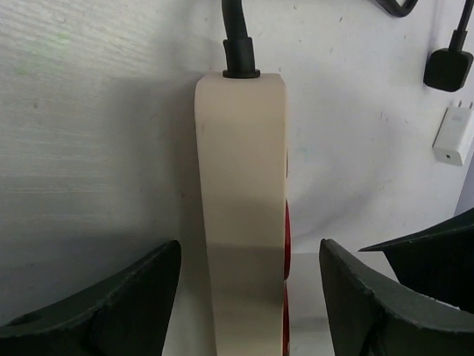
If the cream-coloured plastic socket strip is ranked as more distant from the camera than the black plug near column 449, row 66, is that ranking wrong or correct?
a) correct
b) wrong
b) wrong

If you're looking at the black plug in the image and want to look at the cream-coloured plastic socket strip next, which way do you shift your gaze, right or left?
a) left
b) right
a) left

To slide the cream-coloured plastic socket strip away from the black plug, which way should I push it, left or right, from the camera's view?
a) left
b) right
a) left

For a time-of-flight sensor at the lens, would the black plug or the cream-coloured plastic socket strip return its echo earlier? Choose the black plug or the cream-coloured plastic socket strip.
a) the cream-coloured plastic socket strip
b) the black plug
a) the cream-coloured plastic socket strip

